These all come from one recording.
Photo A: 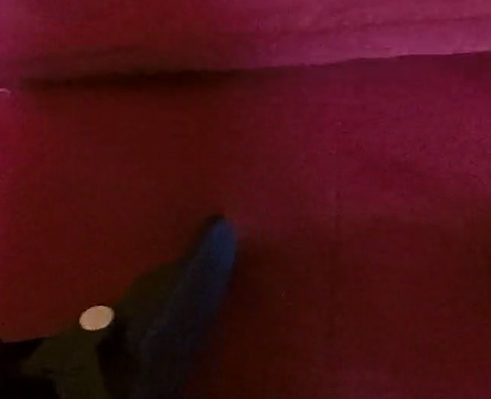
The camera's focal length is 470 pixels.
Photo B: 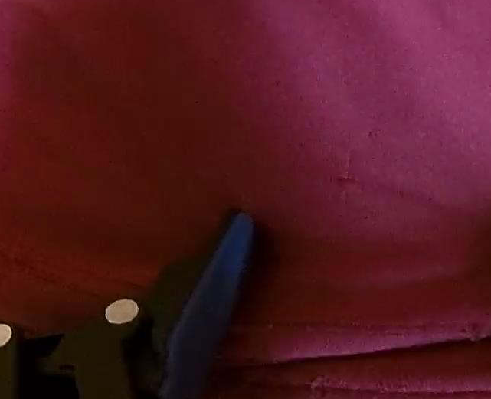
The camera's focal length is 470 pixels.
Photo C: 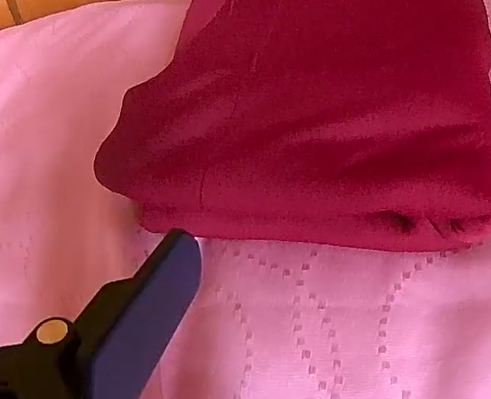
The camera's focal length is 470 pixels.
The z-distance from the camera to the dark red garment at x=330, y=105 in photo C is 9.2 in.
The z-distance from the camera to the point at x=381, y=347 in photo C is 7.6 in.
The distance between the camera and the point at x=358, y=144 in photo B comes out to 4.3 in.
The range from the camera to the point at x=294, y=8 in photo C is 11.4 in.
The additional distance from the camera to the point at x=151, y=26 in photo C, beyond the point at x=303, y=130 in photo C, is 8.9 in.
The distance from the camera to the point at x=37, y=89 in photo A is 6.9 in.
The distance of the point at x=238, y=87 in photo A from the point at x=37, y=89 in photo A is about 3.6 in.
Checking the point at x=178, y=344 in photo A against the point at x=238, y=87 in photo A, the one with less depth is the point at x=178, y=344 in photo A.
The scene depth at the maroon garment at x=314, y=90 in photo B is 4.5 in.
